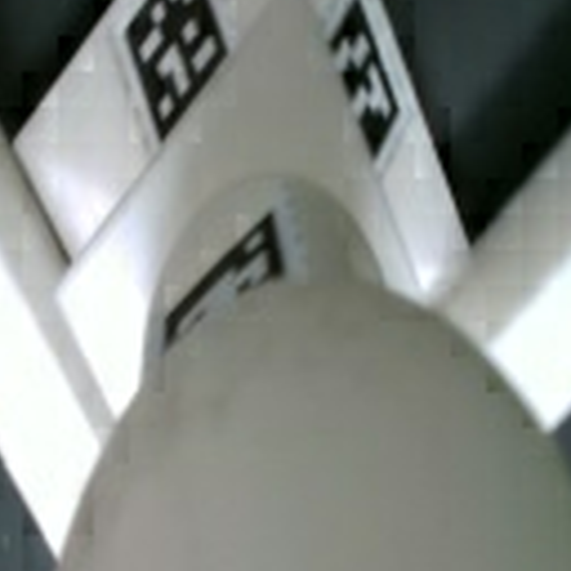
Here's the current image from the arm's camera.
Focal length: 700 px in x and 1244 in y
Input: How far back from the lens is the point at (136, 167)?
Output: Roughly 17.4 cm.
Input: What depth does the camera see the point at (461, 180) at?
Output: It's roughly 19.5 cm from the lens.
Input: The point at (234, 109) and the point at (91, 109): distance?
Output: Best guess: 6.2 cm.
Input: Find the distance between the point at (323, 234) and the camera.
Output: Maybe 9.8 cm.
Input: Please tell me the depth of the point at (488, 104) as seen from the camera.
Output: Around 19.2 cm.
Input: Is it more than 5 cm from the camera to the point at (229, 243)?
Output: Yes
